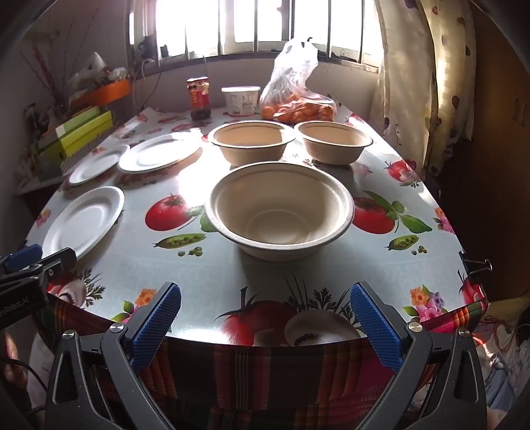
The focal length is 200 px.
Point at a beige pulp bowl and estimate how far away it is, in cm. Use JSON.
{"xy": [280, 211], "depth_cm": 22.9}
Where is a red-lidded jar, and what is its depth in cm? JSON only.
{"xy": [197, 85], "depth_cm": 46.7}
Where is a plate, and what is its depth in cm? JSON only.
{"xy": [91, 215], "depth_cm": 23.0}
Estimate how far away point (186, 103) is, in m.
0.67
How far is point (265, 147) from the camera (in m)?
0.24
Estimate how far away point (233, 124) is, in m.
0.32
